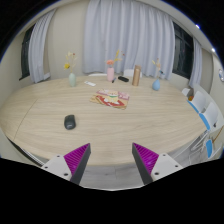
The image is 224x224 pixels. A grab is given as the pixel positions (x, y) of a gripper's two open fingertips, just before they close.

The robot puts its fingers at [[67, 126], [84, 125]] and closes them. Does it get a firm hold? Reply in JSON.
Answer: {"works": false, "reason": "finger_hits_object"}

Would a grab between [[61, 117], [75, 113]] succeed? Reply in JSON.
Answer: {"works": false, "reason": "misses"}

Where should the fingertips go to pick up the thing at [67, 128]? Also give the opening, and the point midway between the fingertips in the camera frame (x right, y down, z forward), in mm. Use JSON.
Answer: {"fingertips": [[63, 124], [77, 120]], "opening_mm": 82, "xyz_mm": [-218, 57, 417]}

